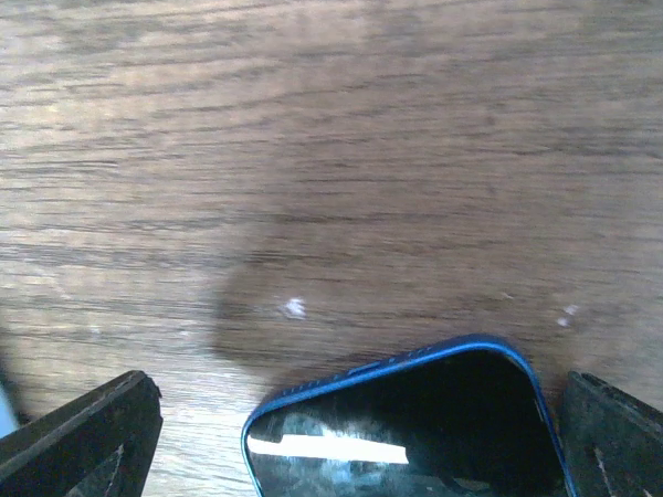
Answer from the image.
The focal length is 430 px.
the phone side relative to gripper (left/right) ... right
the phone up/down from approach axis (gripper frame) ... 0.008 meters down
